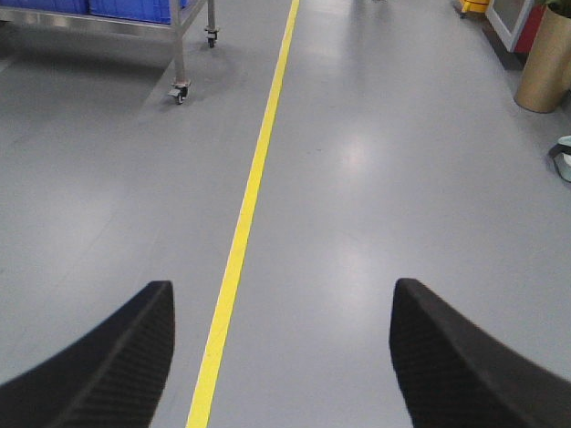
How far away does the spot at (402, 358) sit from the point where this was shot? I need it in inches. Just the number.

4.4

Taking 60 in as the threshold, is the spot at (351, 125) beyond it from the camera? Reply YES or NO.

YES

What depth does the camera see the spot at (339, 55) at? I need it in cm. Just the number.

311.6

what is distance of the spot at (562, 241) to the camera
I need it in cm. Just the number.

193.5

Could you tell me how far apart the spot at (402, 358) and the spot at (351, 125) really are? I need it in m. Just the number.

2.436

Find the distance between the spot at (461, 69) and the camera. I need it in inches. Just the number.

122.1

